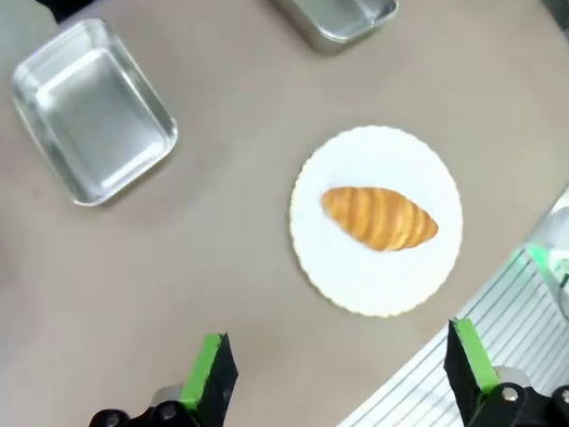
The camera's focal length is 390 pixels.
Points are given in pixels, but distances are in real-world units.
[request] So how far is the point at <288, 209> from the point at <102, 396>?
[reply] approximately 29.9 centimetres
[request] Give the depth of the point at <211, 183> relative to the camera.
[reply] approximately 42.0 centimetres
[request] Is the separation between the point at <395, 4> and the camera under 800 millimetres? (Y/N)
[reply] Y
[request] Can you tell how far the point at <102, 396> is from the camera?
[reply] approximately 37.1 centimetres
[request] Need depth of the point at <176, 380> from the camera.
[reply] approximately 39.2 centimetres
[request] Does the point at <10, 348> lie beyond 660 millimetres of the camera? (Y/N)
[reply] N
